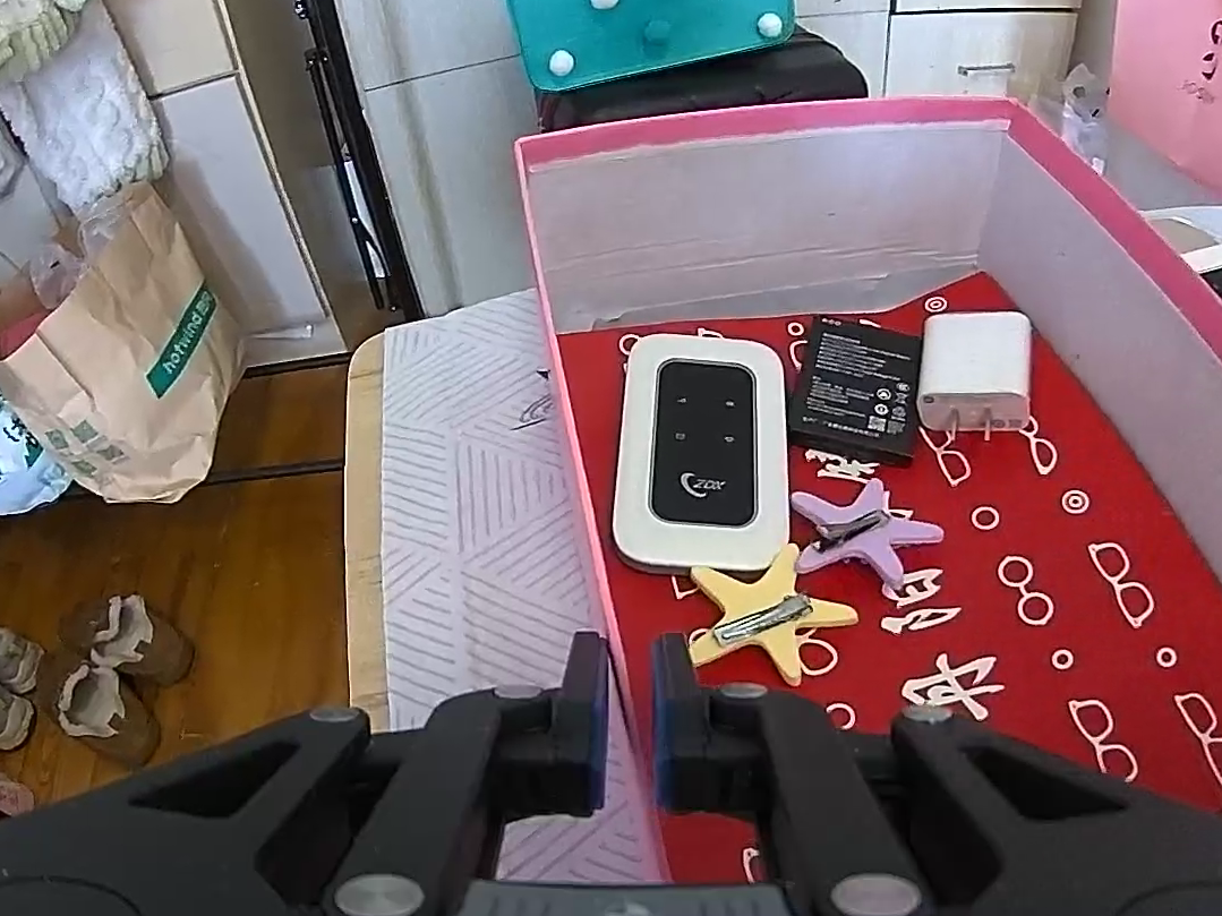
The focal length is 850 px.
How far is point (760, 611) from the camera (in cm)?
25.1
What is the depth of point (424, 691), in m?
0.258
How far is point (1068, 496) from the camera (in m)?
0.266
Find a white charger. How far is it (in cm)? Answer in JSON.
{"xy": [975, 375], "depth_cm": 28.6}
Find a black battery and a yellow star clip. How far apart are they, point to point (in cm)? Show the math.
Black battery: pixel (856, 394), depth ≈ 30.9 cm
Yellow star clip: pixel (769, 618), depth ≈ 24.8 cm
Difference across the image ≈ 8.4 cm
Depth difference = 30.9 − 24.8 = 6.1 cm
Total distance = √(difference across the image² + depth difference²) = √(8.4² + 6.1²) = 10.4 cm
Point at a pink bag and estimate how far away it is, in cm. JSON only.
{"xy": [1211, 63], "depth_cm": 73.0}
